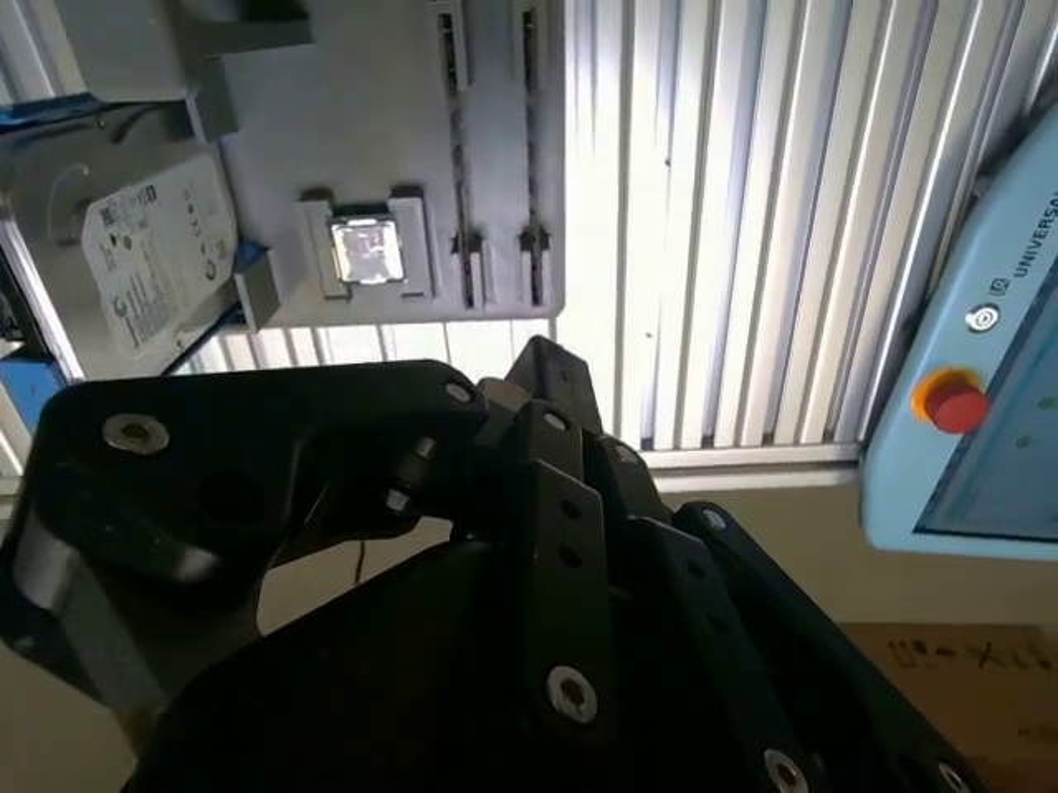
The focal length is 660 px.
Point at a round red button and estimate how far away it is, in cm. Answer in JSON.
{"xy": [956, 405], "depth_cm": 35.3}
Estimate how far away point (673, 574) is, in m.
0.09
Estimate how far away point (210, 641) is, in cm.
6.6
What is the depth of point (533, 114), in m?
0.32
